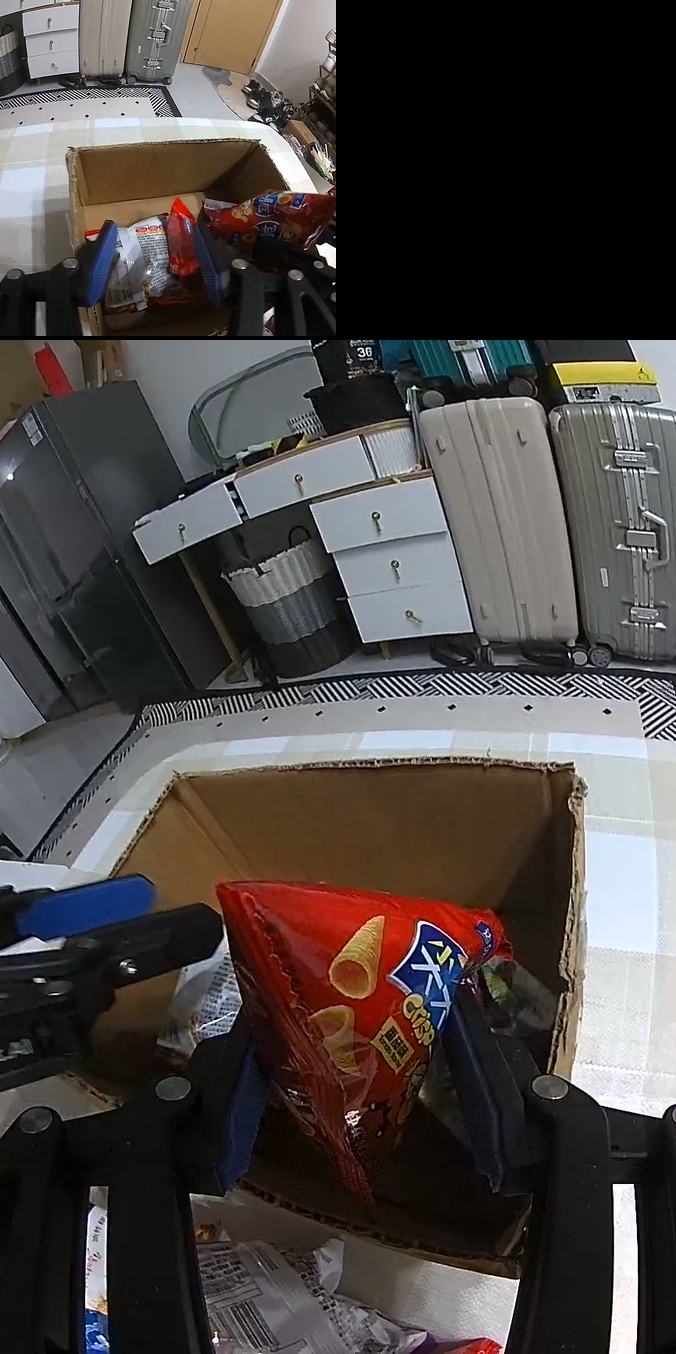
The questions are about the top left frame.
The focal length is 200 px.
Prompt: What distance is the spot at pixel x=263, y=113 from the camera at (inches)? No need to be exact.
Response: That's 70 in.

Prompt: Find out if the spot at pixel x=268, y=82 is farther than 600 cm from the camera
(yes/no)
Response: No.

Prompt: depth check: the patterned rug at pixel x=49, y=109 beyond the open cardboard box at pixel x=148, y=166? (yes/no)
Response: Yes.

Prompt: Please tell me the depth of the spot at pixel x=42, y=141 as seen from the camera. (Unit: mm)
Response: The depth is 276 mm.

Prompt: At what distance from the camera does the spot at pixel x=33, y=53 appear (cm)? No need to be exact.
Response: Maybe 111 cm.

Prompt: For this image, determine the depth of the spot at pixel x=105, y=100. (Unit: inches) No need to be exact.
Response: It's 54 in away.

